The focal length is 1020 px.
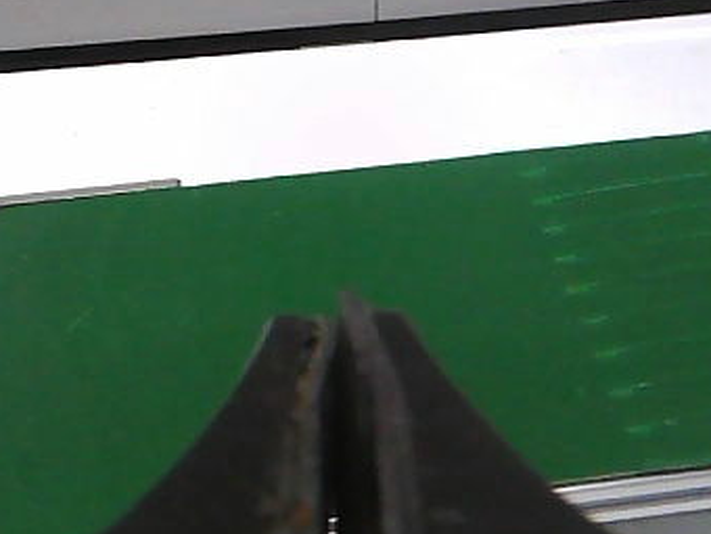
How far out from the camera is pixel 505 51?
58.2 cm

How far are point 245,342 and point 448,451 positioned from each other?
271 mm

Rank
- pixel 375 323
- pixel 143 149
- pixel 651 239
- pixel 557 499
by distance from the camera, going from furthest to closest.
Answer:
1. pixel 143 149
2. pixel 651 239
3. pixel 375 323
4. pixel 557 499

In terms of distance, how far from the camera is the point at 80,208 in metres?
0.40

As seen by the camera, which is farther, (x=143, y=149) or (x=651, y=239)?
(x=143, y=149)

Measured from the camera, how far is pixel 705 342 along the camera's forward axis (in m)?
0.35

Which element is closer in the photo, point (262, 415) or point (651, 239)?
point (262, 415)

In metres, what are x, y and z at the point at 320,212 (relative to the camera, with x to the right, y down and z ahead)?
(-0.013, -0.021, 0.397)

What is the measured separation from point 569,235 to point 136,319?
16.1 centimetres

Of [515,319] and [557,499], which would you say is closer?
[557,499]

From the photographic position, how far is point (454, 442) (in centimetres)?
8.9

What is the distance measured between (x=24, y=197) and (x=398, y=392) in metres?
0.33

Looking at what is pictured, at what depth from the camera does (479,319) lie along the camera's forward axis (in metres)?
0.36

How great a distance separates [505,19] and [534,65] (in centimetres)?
4.4

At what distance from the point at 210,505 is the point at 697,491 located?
274 millimetres

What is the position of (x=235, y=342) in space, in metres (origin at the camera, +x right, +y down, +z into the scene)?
(-0.041, 0.025, 0.355)

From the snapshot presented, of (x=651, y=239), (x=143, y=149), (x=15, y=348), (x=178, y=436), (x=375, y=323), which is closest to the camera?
(x=375, y=323)

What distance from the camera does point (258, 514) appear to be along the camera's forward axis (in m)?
0.08

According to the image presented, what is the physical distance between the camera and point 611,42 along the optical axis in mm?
585

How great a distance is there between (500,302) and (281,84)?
24.6 cm

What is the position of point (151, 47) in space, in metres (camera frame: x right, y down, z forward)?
(-0.119, -0.127, 0.584)

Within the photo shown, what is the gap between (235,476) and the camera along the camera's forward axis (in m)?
0.08

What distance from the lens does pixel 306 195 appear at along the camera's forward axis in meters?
0.40
